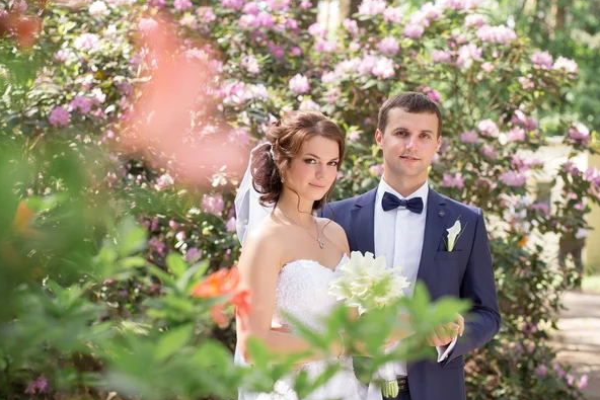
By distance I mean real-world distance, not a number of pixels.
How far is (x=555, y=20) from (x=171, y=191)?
81.0 feet

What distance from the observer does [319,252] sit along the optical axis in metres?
3.19

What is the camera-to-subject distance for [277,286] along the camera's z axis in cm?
302

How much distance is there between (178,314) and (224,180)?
4.05m

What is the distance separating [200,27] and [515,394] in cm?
345

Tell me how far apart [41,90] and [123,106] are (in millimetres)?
595

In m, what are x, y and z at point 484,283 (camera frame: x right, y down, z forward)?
(0.73, 0.33, 3.31)

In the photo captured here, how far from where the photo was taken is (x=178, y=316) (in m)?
0.90

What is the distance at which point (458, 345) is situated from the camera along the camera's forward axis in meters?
3.19

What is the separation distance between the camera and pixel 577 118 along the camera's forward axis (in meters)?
23.9

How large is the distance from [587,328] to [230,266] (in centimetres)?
828

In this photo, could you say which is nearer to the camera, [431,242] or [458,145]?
[431,242]

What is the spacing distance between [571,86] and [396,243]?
144 inches

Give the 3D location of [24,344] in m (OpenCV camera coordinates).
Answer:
(-0.28, 0.15, 0.85)

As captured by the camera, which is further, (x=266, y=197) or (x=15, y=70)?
(x=266, y=197)

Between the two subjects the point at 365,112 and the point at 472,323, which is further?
the point at 365,112

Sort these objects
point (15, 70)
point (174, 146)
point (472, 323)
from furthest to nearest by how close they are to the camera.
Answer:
point (174, 146), point (472, 323), point (15, 70)

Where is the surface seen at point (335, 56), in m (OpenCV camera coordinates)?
(0.27, -1.08, 6.27)

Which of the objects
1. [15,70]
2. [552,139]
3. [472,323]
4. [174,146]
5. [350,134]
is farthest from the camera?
[552,139]

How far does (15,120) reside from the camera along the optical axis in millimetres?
4317

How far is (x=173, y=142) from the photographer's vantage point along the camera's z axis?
15.1 ft

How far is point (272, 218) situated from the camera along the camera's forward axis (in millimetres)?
3168

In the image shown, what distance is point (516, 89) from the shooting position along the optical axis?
6.37 m
